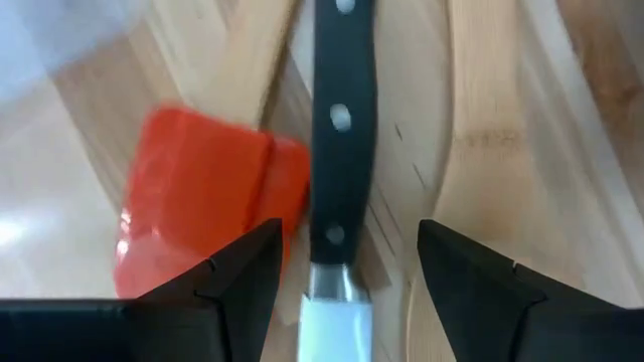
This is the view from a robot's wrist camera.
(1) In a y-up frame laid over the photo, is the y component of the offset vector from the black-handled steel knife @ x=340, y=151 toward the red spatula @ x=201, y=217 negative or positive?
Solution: Negative
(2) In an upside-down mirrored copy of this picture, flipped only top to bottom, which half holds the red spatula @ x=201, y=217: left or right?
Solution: Left
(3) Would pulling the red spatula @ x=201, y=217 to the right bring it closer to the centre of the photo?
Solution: Yes
